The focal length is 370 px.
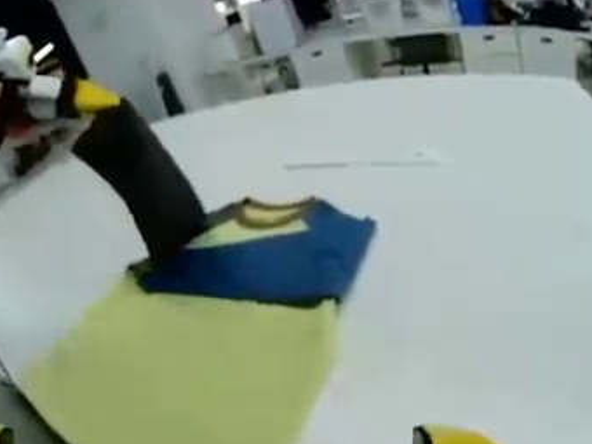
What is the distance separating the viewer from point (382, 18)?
84.57 inches

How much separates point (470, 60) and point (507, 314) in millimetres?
2239

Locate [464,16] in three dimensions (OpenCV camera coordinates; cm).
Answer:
(116.4, -134.3, 197.0)

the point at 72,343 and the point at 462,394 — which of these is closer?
the point at 462,394

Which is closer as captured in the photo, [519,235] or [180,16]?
[519,235]

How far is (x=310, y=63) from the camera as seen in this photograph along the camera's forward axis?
7.978 feet

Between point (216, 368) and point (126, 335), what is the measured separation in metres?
0.151

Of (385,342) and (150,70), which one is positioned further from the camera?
(150,70)

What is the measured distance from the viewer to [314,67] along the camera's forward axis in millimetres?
2435

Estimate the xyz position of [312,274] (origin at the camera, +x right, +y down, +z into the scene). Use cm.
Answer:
(1.9, 5.8, 41.5)

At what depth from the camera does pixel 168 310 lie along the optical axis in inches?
16.98

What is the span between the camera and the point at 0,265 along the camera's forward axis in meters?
0.751

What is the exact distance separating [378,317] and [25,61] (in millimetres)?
465

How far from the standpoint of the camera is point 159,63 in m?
2.759

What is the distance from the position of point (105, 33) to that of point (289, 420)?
3516 millimetres

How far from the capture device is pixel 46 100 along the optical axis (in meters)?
0.300

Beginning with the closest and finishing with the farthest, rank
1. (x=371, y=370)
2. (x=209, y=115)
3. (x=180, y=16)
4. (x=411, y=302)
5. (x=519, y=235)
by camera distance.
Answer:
1. (x=371, y=370)
2. (x=411, y=302)
3. (x=519, y=235)
4. (x=209, y=115)
5. (x=180, y=16)

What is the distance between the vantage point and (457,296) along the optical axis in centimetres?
34.4

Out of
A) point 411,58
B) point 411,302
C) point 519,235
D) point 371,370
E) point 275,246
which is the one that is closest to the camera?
point 371,370

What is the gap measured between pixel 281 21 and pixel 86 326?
2.542m

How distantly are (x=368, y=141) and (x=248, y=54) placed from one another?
2.382m

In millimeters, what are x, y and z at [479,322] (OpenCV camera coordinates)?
(177, 86, 309)

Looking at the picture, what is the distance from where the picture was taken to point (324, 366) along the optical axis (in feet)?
1.023
